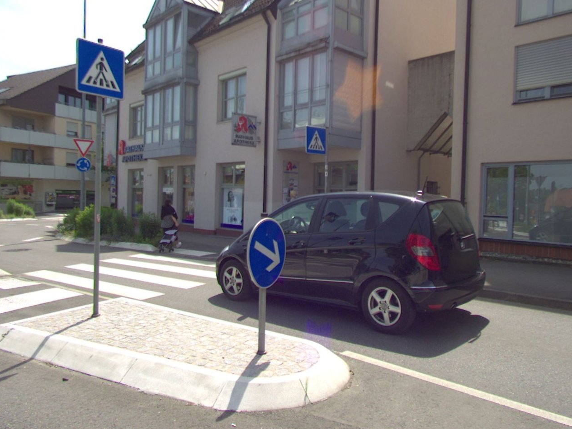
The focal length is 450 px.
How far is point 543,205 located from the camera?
1047 centimetres

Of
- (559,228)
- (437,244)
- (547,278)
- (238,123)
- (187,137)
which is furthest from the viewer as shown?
(187,137)

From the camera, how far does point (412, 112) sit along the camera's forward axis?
50.7 ft

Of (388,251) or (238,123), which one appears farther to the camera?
(238,123)

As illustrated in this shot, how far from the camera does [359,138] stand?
14.1 m

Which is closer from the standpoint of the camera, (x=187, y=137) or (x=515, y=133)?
(x=515, y=133)

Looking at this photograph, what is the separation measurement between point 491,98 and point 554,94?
1.38m

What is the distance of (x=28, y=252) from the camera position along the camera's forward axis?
13663mm

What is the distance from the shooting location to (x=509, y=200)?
435 inches

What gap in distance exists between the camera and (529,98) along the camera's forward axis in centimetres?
1064

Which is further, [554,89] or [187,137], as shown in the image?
[187,137]

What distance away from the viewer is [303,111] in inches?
556

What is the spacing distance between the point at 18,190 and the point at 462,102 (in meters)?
39.7

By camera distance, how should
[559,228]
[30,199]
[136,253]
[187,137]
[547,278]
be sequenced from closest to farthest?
1. [547,278]
2. [559,228]
3. [136,253]
4. [187,137]
5. [30,199]

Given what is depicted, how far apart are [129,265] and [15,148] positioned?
116 ft

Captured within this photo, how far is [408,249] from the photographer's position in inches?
188

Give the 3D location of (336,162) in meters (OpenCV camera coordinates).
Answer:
(1.69, -1.71, 15.06)

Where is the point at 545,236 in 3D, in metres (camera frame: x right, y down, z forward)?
(6.01, 0.48, 10.50)

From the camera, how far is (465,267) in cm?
493

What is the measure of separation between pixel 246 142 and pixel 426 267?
11.1 metres

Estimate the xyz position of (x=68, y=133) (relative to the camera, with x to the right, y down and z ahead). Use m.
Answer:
(-20.32, -7.38, 41.74)

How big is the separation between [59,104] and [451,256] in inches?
1716

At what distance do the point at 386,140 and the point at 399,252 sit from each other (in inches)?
418
